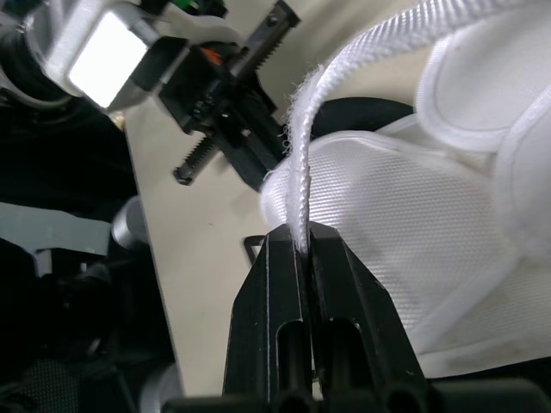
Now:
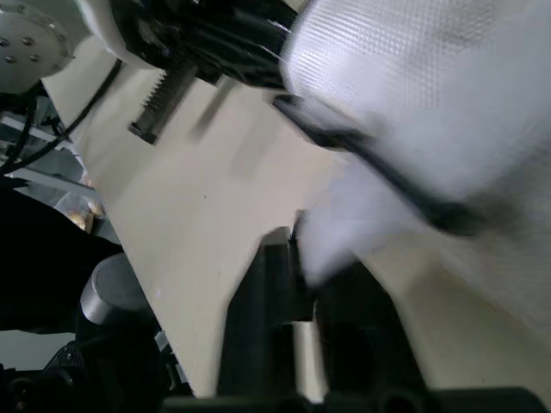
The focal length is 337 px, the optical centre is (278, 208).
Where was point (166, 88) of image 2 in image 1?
[200, 153]
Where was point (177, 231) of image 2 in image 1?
[188, 242]
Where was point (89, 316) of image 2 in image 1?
[118, 239]
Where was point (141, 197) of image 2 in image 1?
[169, 199]
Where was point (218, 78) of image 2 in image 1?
[239, 147]
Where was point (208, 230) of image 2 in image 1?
[208, 253]
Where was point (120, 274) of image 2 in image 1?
hidden
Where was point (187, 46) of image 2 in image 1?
[215, 141]
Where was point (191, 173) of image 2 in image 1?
[207, 201]
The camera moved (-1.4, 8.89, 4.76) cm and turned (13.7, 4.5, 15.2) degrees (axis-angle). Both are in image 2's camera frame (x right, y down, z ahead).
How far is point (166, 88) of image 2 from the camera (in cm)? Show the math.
In image 1: (200, 153)
Lens distortion: small
Without the rotation = (200, 153) rotated by (-13.7, -4.5, -15.2) degrees = (171, 259)
Disparity in y = 259 − 88 = 171 px
Pixels from centre = 259 − 208 = 51 px
Depth = (focal length × move down − pixels from centre × move ahead) / disparity = (337 × 8.89 − 51 × 4.76) / 171 = (2995.93 − 242.76) / 171 = 2753.17 / 171 = 16.1 cm
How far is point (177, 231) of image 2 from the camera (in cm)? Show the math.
In image 1: (188, 242)
Lens distortion: small
Without the rotation = (188, 242) rotated by (-13.7, -4.5, -15.2) degrees = (177, 357)
Disparity in y = 357 − 231 = 126 px
Pixels from centre = 357 − 208 = 149 px
Depth = (focal length × move down − pixels from centre × move ahead) / disparity = (337 × 8.89 − 149 × 4.76) / 126 = (2995.93 − 709.24) / 126 = 2286.69 / 126 = 18.1 cm
